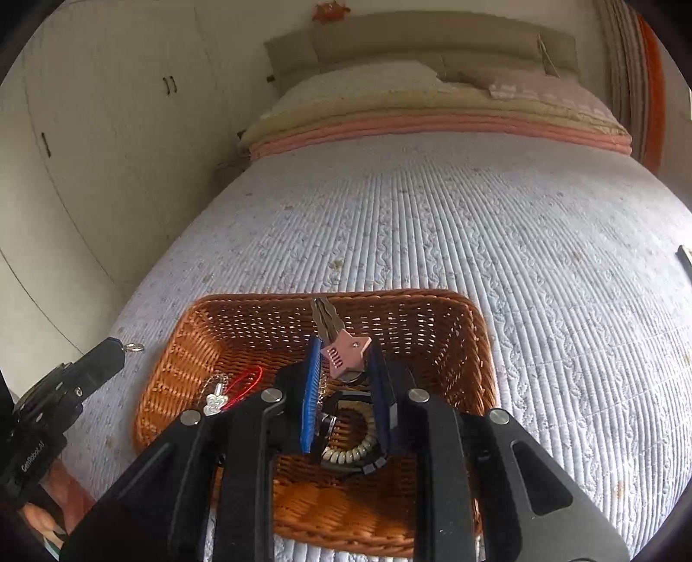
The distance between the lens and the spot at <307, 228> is 0.44 m.
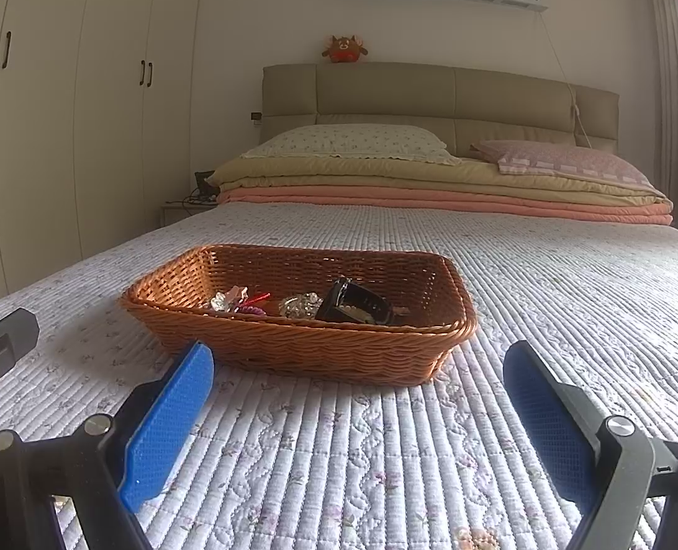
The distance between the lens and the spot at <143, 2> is 1.28 m.
